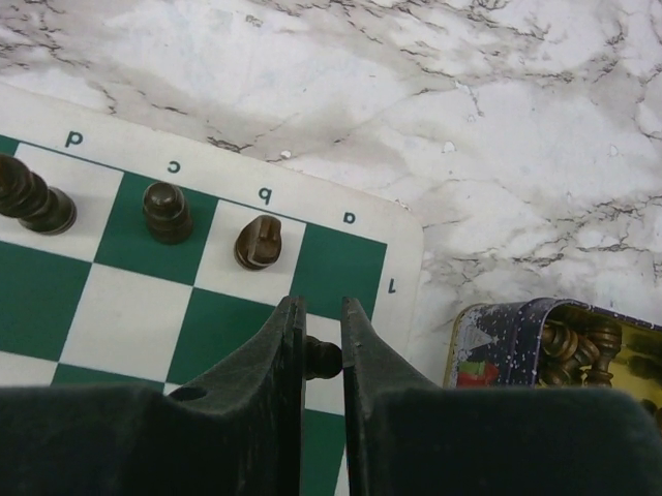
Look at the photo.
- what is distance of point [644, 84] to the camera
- 25.9 cm
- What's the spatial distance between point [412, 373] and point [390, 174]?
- 13.7 cm
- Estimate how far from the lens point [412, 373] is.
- 8.3 cm
